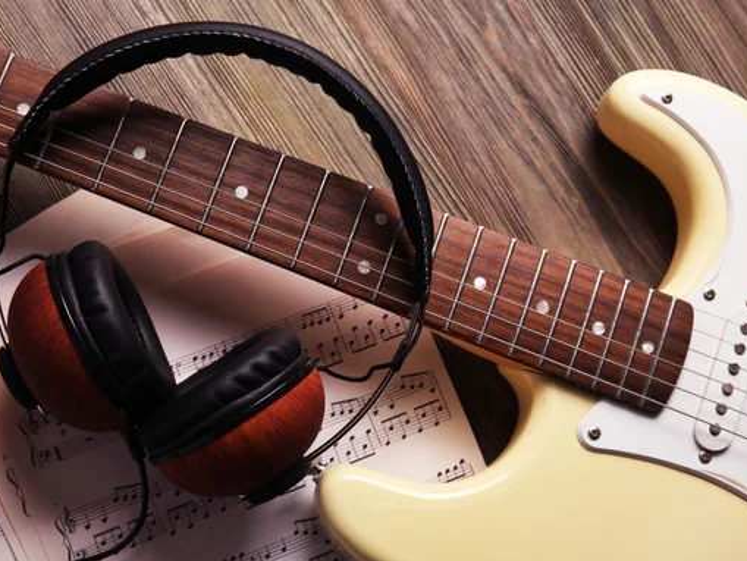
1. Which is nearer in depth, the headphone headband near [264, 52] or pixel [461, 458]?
the headphone headband near [264, 52]
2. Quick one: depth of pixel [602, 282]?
about 0.633 metres
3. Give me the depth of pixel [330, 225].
about 0.617 metres
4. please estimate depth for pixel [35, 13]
about 0.680 metres
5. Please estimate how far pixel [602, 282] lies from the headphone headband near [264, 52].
about 0.205 metres
